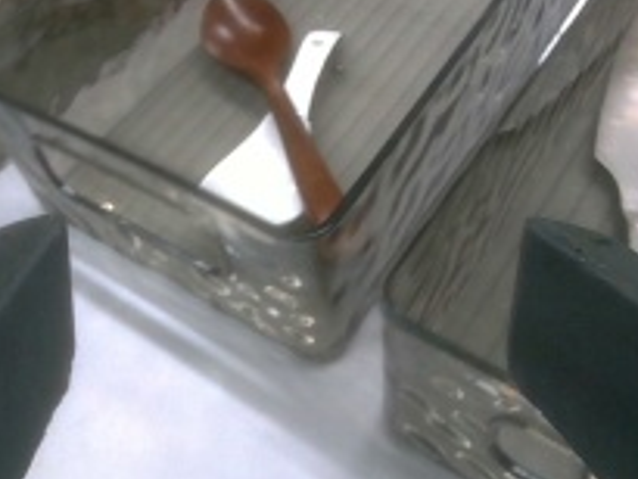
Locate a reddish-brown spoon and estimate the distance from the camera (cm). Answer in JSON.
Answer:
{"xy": [272, 85], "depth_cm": 28.2}

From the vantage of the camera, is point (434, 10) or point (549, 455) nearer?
point (549, 455)

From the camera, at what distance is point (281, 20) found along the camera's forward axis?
1.043 feet

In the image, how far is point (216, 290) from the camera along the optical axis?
0.230 meters

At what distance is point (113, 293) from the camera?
0.254 metres

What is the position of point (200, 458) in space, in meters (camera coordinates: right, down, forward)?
(-0.038, 0.070, 0.217)

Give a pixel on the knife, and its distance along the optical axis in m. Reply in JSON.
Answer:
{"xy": [627, 125], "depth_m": 0.279}

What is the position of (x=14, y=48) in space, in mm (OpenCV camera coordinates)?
(-122, -77, 256)

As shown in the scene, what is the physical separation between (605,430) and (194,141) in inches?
9.37

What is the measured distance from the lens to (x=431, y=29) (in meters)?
0.328

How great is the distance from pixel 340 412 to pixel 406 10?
0.677 ft

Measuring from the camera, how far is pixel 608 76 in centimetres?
29.5

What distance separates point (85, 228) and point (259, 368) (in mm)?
94

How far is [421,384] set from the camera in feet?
0.570

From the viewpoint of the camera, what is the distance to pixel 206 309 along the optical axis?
0.812 feet

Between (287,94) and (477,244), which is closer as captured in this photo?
(477,244)

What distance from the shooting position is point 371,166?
182 millimetres

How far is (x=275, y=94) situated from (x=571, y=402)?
0.685 feet

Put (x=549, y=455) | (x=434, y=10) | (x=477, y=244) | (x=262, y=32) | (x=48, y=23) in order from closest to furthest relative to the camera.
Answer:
(x=549, y=455), (x=477, y=244), (x=48, y=23), (x=262, y=32), (x=434, y=10)
